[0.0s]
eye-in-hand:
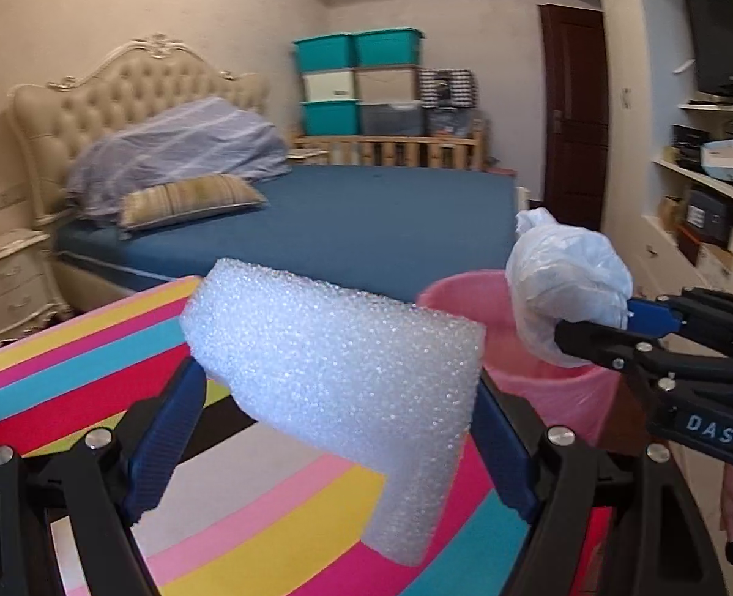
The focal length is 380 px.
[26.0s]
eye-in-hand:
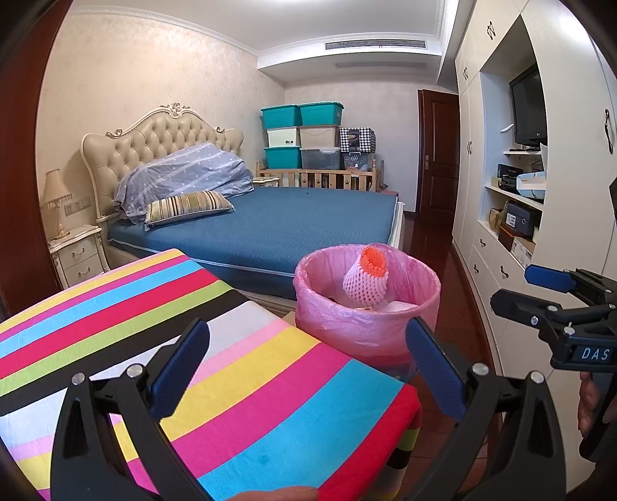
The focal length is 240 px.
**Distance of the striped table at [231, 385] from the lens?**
~19 centimetres

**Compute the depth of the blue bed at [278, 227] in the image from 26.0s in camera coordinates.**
~106 centimetres

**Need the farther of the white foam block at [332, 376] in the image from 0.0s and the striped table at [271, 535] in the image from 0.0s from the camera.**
the striped table

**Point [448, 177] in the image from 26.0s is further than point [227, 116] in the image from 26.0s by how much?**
~45 centimetres

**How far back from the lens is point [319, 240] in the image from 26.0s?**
~91 centimetres

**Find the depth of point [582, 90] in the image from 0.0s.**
~271 centimetres

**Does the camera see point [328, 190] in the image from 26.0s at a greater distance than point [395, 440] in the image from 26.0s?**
yes

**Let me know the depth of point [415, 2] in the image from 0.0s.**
~306 centimetres

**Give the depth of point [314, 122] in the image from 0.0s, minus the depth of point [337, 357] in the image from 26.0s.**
299 centimetres

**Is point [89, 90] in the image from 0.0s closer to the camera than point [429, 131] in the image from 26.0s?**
yes

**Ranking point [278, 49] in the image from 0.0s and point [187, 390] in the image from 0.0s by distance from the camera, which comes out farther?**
point [278, 49] in the image from 0.0s

